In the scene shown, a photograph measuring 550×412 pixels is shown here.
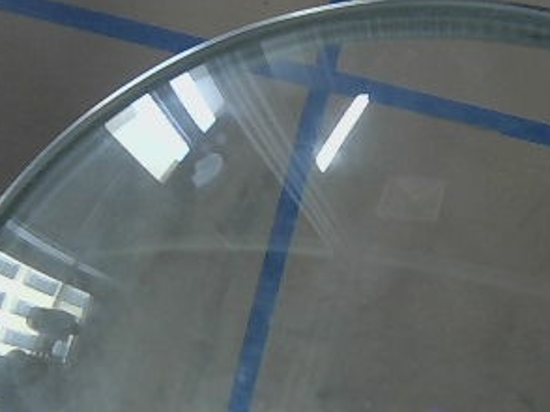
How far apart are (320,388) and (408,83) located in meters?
0.136

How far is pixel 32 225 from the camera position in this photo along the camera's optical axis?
0.728ft

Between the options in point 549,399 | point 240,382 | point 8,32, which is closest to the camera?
point 240,382

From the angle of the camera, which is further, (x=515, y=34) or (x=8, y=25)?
(x=8, y=25)

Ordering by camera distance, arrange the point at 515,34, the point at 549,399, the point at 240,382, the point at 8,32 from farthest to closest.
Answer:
the point at 8,32
the point at 549,399
the point at 240,382
the point at 515,34

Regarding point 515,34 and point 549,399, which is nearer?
point 515,34

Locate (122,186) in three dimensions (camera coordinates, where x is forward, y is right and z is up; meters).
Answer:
(0.233, -0.040, 0.005)

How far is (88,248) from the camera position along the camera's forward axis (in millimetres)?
236

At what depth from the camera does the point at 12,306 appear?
0.226 meters

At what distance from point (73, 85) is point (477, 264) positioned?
0.666 feet

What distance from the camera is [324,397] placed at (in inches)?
14.37

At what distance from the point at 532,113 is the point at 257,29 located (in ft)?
0.619

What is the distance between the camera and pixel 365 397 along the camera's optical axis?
367mm

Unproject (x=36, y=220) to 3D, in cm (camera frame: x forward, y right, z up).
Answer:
(22.2, -5.9, -0.4)

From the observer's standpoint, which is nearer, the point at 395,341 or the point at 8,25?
the point at 395,341

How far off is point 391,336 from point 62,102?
0.187 metres

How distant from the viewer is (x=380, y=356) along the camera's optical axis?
1.203 ft

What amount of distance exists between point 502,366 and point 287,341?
9.7 cm

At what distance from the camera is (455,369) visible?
14.53 inches

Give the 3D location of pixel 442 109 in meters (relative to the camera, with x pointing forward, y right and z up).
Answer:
(0.373, 0.073, 0.042)

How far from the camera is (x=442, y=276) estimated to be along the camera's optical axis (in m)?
0.367

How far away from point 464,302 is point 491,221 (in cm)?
3.7

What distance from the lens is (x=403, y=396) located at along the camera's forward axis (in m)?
0.367
